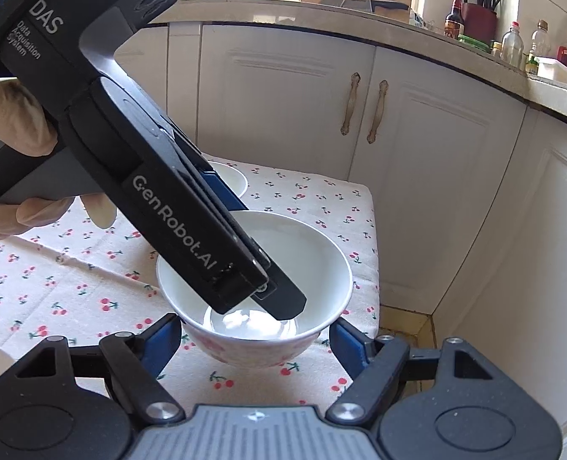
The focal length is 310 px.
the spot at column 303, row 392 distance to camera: 18.4 centimetres
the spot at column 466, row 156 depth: 60.9 centimetres
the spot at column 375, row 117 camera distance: 59.9 centimetres
